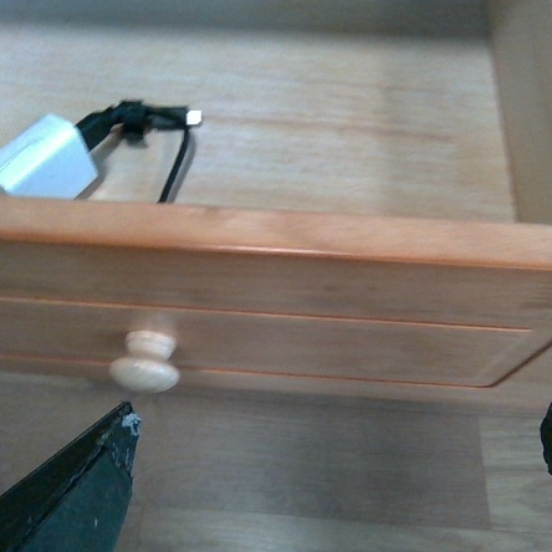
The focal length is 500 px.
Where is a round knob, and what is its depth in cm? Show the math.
Location: (143, 369)
Endpoints: (144, 331), (144, 392)
Apparent size = 392 - 331 = 61 px
Real size: about 2.3 cm
Distance = focal length * real size / apparent size = 500 * 2.3 / 61 = 18.9 cm
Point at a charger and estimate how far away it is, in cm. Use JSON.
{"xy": [46, 162], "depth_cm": 23.7}
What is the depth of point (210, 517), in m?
0.473
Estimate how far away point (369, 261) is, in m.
0.129
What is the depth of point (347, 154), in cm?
27.6
